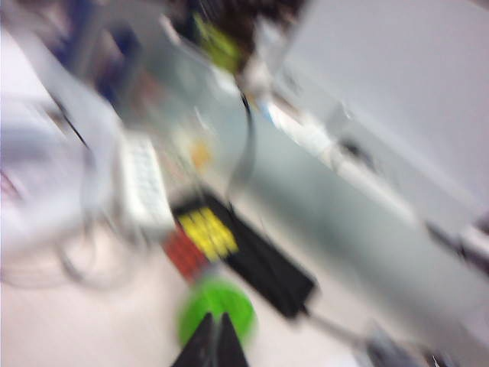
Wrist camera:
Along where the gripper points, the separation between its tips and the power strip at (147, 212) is 11.4 in.
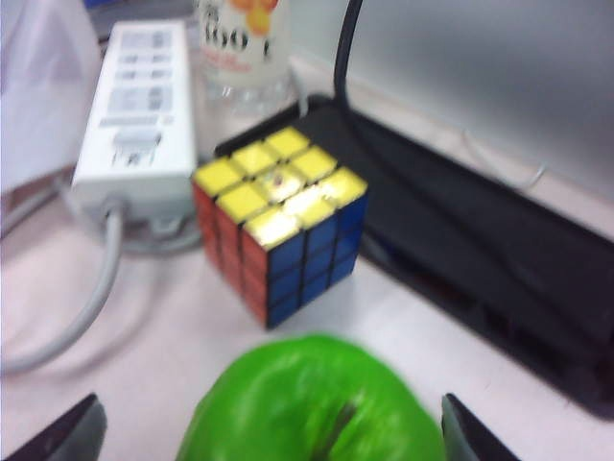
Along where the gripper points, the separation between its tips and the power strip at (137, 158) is 5.4 in.
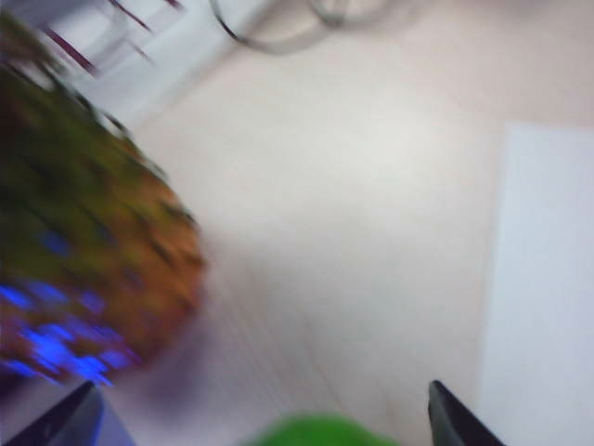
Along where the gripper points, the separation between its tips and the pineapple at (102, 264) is 2.2 in.
